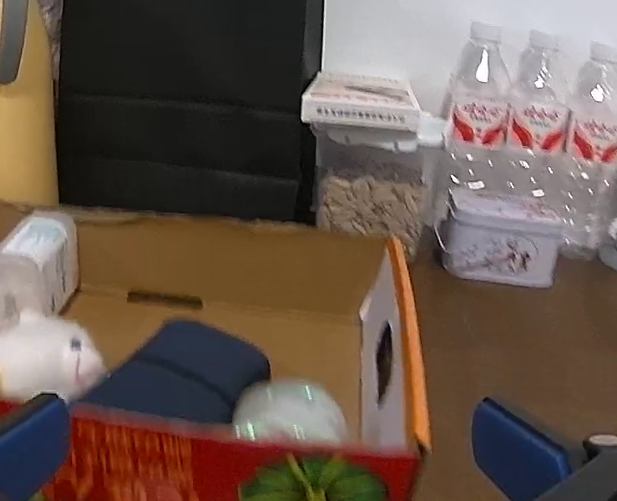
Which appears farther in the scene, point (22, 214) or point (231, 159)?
point (231, 159)

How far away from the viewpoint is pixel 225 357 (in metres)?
0.337

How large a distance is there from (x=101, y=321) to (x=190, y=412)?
170mm

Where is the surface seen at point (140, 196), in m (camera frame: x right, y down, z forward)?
(-0.166, -0.053, 0.599)

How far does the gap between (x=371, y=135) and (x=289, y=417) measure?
31.3cm

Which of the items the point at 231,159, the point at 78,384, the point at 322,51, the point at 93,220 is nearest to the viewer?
the point at 78,384

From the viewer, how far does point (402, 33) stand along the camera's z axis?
615 millimetres

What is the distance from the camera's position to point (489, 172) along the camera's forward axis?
0.597 meters

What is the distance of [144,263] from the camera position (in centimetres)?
44.9

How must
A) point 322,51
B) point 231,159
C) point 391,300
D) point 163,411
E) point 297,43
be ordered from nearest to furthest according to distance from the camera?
1. point 163,411
2. point 391,300
3. point 297,43
4. point 231,159
5. point 322,51

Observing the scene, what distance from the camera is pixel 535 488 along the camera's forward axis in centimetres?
10.0

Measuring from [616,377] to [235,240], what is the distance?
294 millimetres

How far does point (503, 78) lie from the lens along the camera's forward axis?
590 mm

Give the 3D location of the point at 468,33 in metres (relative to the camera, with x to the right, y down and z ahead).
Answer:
(0.168, -0.223, 0.602)

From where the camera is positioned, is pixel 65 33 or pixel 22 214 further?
pixel 65 33

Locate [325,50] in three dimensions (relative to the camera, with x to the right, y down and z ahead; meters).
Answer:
(0.019, -0.211, 0.635)

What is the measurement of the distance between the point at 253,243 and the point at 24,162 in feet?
0.729

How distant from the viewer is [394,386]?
291 millimetres

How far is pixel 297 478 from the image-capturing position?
8.94 inches

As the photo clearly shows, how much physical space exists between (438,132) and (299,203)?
148 millimetres

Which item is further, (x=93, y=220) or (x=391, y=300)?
(x=93, y=220)

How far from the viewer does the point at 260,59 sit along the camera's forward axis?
1.752ft

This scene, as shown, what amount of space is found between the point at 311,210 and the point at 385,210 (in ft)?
0.286
